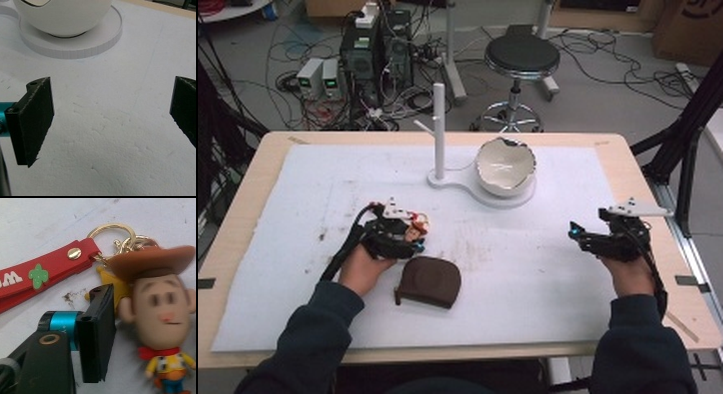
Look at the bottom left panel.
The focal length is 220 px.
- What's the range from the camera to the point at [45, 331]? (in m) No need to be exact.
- I'd say 0.08 m.
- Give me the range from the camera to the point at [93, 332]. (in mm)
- 72 mm, roughly.
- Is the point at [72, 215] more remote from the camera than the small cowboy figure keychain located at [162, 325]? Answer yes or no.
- Yes.
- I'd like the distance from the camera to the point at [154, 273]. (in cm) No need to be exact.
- Looks like 9 cm.
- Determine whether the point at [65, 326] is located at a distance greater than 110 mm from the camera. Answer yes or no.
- No.
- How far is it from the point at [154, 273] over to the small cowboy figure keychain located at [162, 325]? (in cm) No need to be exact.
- roughly 2 cm
